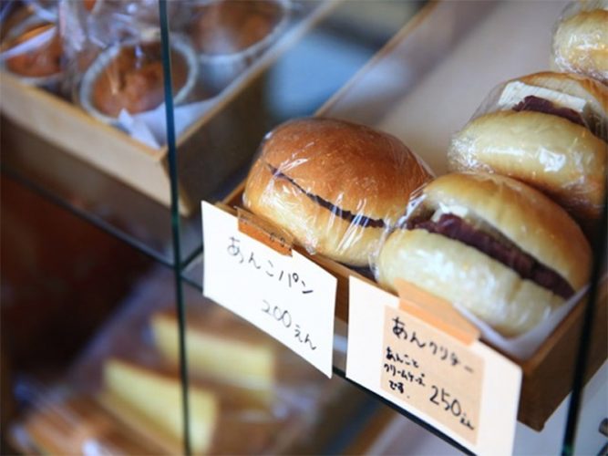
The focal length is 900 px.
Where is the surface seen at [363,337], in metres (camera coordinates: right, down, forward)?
(0.05, 0.08, 0.69)

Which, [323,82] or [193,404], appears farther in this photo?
[193,404]

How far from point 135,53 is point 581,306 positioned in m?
0.66

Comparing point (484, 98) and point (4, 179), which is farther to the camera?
point (4, 179)

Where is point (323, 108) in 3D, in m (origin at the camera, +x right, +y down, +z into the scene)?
(0.02, -0.13, 0.98)

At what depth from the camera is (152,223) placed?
41.2 inches

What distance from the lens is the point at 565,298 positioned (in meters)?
0.62

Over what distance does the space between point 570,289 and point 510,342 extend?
0.19 feet

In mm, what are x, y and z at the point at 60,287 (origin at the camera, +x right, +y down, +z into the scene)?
(-431, 106, 1594)

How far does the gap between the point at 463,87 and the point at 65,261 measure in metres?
0.90

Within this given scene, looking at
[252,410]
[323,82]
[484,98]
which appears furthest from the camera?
[252,410]

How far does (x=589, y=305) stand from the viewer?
595mm

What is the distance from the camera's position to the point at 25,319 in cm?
156

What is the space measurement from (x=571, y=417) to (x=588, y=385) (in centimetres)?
7

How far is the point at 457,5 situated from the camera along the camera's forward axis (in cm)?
104

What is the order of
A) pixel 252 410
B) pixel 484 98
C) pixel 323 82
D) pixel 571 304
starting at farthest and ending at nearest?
pixel 252 410
pixel 323 82
pixel 484 98
pixel 571 304

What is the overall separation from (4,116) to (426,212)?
0.75 meters

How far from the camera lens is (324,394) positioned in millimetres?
1332

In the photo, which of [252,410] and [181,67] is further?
[252,410]

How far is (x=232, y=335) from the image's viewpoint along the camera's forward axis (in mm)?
1363

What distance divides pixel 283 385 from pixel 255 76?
0.52 meters

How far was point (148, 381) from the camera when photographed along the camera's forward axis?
1409mm

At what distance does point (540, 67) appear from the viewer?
901mm
